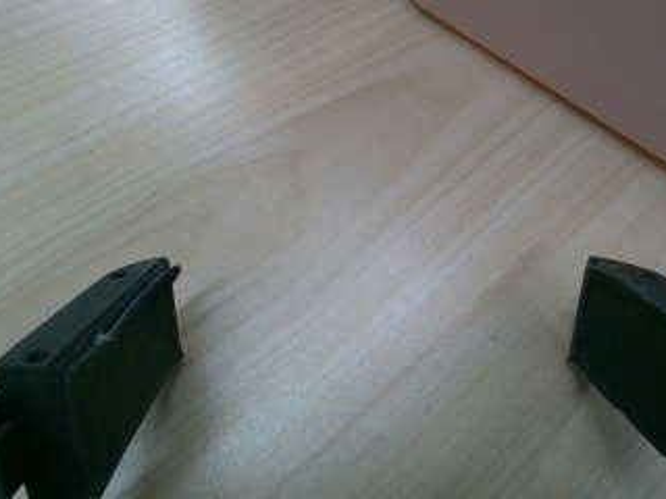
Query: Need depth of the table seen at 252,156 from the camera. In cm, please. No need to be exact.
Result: Around 12cm
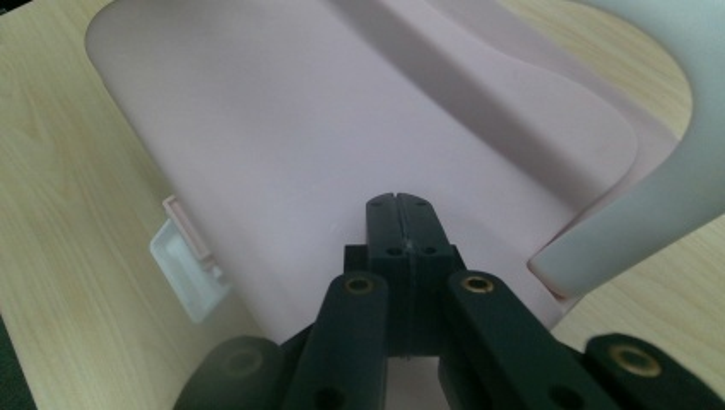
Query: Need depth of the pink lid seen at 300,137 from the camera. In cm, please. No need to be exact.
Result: Around 11cm
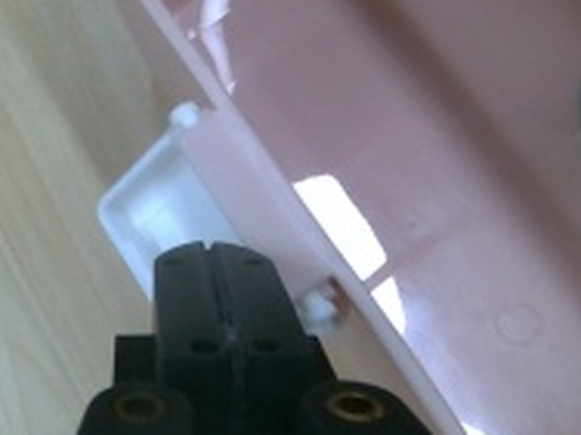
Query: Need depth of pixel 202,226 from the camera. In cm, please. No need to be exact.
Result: Around 12cm
